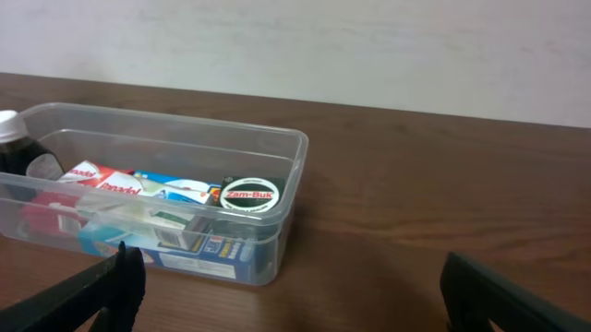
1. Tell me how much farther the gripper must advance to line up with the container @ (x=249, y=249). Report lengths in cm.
about 11.9 cm
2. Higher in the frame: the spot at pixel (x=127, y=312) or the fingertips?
the fingertips
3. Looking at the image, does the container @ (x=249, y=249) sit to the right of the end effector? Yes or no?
no
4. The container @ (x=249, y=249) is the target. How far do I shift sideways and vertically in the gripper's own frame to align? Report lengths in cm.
left 3.5 cm, down 9.1 cm
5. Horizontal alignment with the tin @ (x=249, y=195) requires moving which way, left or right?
left
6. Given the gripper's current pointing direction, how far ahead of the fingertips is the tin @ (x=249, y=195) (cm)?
about 17.7 cm
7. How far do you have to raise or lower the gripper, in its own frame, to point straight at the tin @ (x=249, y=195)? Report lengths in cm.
down 7.6 cm
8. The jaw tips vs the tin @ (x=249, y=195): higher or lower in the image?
lower
